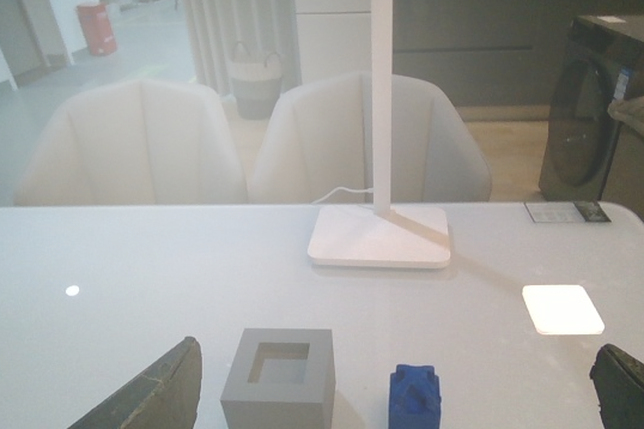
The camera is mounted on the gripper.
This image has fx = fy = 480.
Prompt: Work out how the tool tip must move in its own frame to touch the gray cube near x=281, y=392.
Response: You'd move 7.5 cm left, 24.3 cm down and 22.1 cm forward.

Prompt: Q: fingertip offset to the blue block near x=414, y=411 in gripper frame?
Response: Should be 4.0 cm right, 25.7 cm down and 21.2 cm forward.

